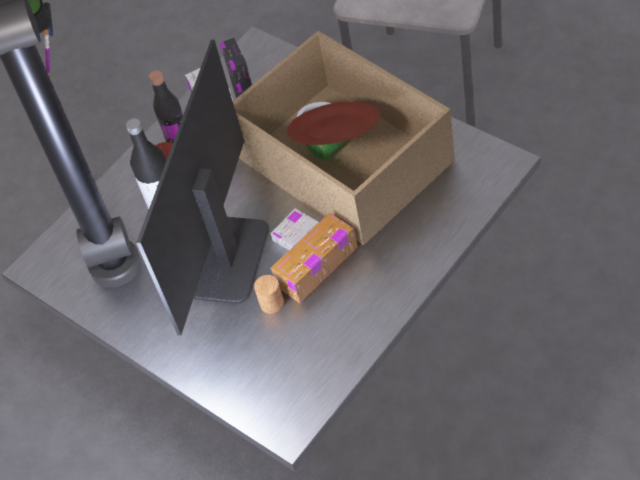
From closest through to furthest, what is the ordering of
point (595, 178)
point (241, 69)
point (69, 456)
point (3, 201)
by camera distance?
point (241, 69) < point (69, 456) < point (595, 178) < point (3, 201)

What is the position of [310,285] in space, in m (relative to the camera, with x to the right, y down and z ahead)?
(-0.020, 0.095, 2.585)

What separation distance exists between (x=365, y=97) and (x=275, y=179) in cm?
29.2

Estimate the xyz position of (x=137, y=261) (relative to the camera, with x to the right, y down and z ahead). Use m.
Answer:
(-0.397, 0.047, 2.682)

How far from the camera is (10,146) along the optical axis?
421.2cm

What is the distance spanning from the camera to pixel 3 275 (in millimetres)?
2750

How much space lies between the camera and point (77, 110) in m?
4.268

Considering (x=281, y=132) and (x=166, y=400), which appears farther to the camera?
(x=166, y=400)

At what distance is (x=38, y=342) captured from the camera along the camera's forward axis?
3709 millimetres

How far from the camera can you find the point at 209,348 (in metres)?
2.556

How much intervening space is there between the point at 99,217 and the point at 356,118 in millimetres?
601

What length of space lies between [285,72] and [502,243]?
45.15 inches

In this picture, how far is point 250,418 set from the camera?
8.018ft

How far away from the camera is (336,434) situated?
3.382 metres

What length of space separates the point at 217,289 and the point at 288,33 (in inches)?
75.16

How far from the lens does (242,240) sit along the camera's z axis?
8.853ft

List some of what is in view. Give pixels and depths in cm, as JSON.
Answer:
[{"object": "plate", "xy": [333, 123], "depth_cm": 270.6}]

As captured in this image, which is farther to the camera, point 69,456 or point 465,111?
point 465,111
